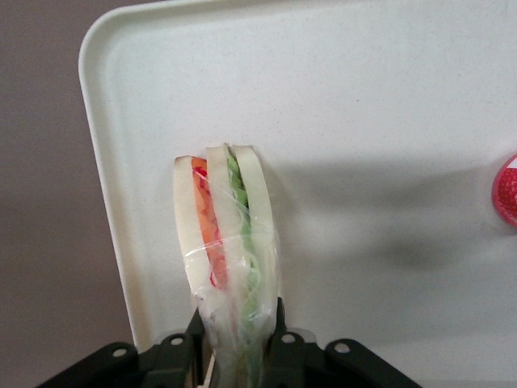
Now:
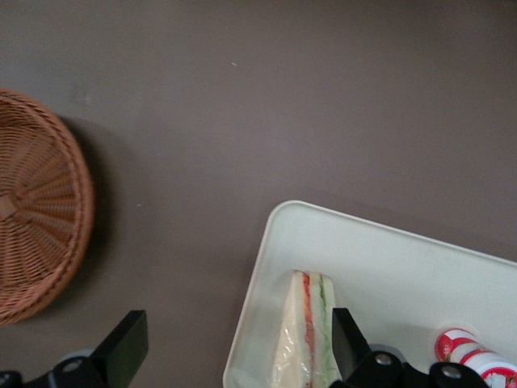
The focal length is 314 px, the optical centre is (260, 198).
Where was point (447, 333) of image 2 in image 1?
[512, 163]
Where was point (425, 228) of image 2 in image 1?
out of view
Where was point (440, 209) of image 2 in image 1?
out of view
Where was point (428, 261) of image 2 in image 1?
[435, 28]
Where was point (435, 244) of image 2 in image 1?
out of view
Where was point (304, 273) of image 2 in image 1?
[194, 157]
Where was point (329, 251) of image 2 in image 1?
[226, 96]
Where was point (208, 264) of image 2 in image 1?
[37, 211]
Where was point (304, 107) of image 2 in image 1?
out of view
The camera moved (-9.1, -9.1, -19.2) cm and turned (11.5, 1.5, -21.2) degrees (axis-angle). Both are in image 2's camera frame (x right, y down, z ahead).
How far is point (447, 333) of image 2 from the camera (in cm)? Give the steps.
Same point in image 1: (512, 163)
Lens distortion: small
With the camera's turn undone = (512, 163) rotated by (-11.5, -1.5, 21.2) degrees = (490, 318)
Parallax in x = 490 − 447 = 43 px
Pixels from centre = 490 − 260 = 230 px
Depth = (focal length × move right − pixels from centre × move ahead) ÷ parallax = (314 × (-9.1) − 230 × (-19.2)) ÷ 43 = (-2857.4 − (-4416)) ÷ 43 = 1558.6 ÷ 43 = 36.2 cm
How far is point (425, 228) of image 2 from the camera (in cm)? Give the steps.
Same point in image 1: out of view, so can't triangulate
Depth by eye ≈ 37.2 cm
